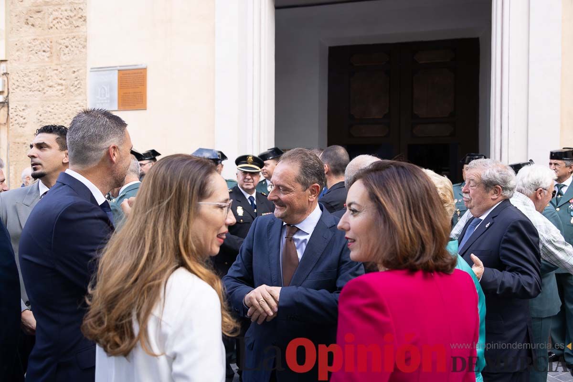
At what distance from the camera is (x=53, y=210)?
2.05 meters

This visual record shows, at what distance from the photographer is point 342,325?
1.55 metres

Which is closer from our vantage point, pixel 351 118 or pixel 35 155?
pixel 35 155

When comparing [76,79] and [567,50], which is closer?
[567,50]

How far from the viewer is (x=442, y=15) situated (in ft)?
30.0

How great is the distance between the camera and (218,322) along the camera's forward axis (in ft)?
4.92

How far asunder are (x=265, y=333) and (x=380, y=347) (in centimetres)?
117

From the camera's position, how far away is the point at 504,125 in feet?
19.4

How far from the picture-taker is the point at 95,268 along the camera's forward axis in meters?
2.01

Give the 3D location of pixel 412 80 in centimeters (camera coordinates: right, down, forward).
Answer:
(236, -206, 968)

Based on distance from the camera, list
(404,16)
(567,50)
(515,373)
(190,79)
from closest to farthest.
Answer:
(515,373)
(567,50)
(190,79)
(404,16)

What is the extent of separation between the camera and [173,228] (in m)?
1.61

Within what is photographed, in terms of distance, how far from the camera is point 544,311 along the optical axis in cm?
400

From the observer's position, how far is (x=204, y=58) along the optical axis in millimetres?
6844

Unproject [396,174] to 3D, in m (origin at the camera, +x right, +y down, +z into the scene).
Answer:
(0.37, -0.06, 1.73)

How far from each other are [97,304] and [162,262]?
0.76 ft

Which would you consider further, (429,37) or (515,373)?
(429,37)

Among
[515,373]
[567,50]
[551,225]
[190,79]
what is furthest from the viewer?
[190,79]

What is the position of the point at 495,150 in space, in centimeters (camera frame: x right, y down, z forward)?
(245, -47, 607)

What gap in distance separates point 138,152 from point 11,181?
2298 millimetres

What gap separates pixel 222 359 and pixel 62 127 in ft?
8.32

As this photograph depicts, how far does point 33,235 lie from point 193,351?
103 centimetres

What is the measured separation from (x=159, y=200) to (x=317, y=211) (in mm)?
1270
